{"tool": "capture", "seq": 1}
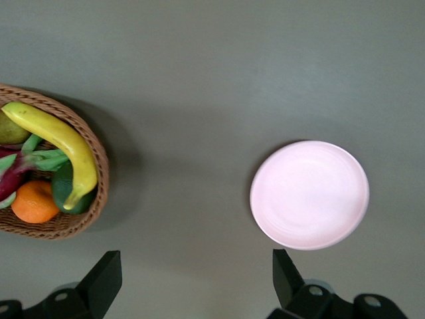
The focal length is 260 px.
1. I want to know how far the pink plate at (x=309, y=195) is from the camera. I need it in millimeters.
457
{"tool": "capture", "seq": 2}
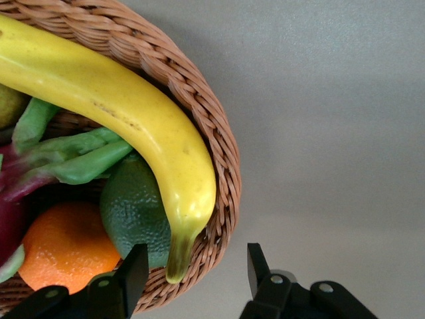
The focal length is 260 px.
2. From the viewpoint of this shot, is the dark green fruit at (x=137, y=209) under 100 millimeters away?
no
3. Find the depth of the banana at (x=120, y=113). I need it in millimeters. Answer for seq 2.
151
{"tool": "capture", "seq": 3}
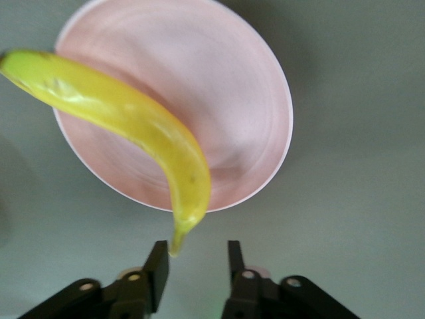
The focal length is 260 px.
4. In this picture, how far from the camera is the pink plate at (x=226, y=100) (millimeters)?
209
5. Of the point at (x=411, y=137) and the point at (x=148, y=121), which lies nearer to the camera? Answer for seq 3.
point at (x=148, y=121)
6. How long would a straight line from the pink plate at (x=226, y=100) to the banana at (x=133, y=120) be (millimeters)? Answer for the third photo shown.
79
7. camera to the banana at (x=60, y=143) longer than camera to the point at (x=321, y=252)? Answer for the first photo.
no
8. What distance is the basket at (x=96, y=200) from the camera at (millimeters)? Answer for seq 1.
415
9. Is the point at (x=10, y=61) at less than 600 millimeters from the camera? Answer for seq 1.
yes
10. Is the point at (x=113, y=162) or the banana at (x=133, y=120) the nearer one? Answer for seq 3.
banana at (x=133, y=120)
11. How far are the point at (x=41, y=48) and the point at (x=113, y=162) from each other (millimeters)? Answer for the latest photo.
113
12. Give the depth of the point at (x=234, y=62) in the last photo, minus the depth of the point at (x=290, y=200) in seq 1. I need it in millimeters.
-271
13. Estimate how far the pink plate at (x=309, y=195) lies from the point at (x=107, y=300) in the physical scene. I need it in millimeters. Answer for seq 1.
397
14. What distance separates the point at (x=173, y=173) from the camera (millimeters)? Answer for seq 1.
467
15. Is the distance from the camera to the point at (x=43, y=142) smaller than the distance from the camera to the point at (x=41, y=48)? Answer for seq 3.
no
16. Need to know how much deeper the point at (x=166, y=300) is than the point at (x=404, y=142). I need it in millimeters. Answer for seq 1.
104
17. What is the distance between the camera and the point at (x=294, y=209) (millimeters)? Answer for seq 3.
274
